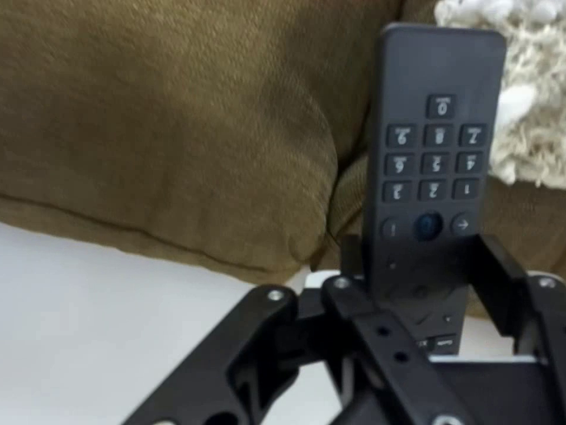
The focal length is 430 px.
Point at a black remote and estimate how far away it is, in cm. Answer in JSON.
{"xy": [439, 62], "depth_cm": 13.9}
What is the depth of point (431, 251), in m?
0.16
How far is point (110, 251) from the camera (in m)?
0.47
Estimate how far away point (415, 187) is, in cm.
14.9
